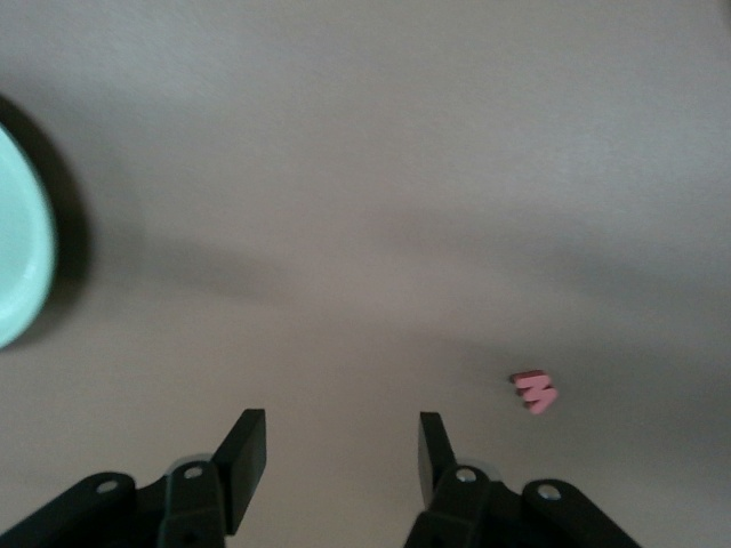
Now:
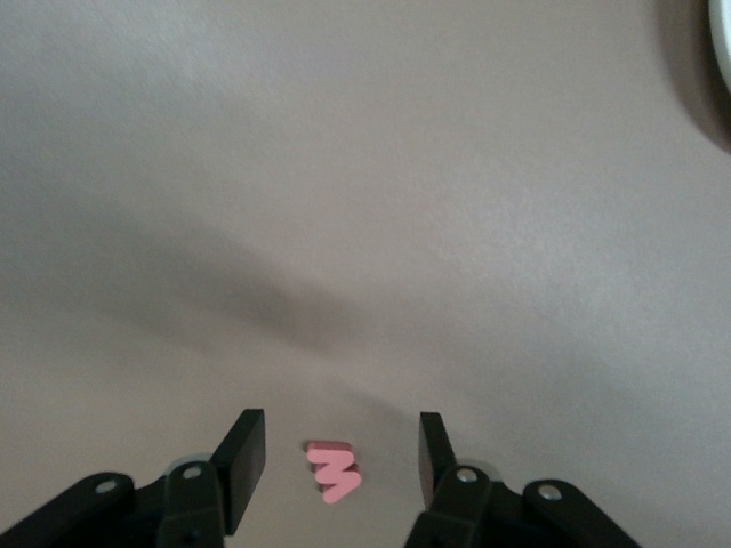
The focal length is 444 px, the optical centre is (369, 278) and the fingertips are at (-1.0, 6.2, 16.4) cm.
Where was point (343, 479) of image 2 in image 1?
[543, 395]
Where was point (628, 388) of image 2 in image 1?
out of view
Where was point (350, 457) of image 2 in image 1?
[545, 379]
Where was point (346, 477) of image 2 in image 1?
[546, 393]
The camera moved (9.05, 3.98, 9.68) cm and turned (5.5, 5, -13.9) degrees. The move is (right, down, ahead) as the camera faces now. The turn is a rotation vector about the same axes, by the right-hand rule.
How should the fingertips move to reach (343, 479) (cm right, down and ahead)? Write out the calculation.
Same point in image 1: (543, 395)
Lens distortion: small
With the camera's turn undone = (543, 395) rotated by (-5.5, -5, 13.9) degrees = (467, 472)
Parallax in x = 467 - 343 = 124 px
Pixels from centre = 467 - 369 = 98 px
Depth = (focal length * move right - pixels from centre * move ahead) / parallax = (444 * 9.05 - 98 * 9.68) / 124 = (4018.2 - 948.64) / 124 = 3069.56 / 124 = 24.8 cm
Right of the camera = (x - centre x) * depth / focal length = (343 - 369) * 24.8 / 444 = -1.5 cm
Down from the camera = (y - centre y) * depth / focal length = (479 - 278) * 24.8 / 444 = 11.2 cm
Offset = (right, down, depth) - fingertips = (-1.5, 11.2, 24.8) - (-1.0, 6.2, 16.4) = (-0.5, 5.0, 8.4) cm
Would the fingertips close on that exact spot? no
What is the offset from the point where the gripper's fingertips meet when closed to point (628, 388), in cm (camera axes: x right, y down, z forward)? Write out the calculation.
Same point in image 1: out of view, so can't triangulate
Depth: about 25.3 cm
Right of the camera: about 15.0 cm
Down from the camera: about 6.3 cm
Offset = (right, down, depth) - fingertips = (15.0, 6.3, 25.3) - (-1.0, 6.2, 16.4) = (16.0, 0.1, 8.9) cm
Would the fingertips close on that exact spot? no
